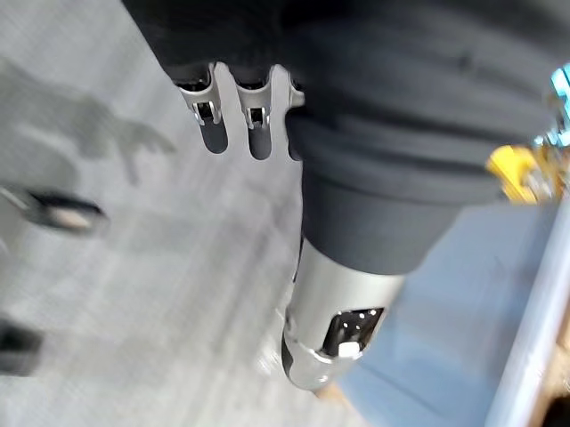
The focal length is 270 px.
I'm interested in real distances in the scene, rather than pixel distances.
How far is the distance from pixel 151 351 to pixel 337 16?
615 mm

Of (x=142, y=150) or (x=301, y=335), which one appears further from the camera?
(x=142, y=150)

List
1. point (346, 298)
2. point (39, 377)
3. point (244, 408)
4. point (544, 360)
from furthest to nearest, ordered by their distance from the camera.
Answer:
point (244, 408) > point (39, 377) > point (544, 360) > point (346, 298)

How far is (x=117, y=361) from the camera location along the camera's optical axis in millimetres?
484

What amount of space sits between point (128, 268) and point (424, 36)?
1.815ft

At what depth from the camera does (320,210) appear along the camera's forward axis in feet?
0.232

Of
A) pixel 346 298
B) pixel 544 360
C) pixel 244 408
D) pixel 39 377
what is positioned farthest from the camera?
pixel 244 408

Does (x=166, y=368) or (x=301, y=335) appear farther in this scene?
(x=166, y=368)

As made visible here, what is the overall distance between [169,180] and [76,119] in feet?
0.534

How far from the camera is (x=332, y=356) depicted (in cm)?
9.4

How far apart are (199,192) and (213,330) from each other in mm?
296

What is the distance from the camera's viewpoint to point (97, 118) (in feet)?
1.468

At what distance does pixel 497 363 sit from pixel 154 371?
569 millimetres

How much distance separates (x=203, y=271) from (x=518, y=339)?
20.34 inches

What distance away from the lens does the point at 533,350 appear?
319 millimetres

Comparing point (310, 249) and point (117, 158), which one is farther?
point (117, 158)

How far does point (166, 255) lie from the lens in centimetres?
51.4

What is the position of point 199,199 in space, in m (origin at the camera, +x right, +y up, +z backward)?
(-0.187, 0.042, -0.536)

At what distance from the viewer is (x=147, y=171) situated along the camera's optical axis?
487 millimetres

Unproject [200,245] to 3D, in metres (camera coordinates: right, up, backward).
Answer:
(-0.187, -0.050, -0.546)

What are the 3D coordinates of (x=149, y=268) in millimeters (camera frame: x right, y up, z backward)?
(-267, -89, -500)

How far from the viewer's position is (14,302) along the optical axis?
1.311 ft

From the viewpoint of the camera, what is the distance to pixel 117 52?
45.8 cm
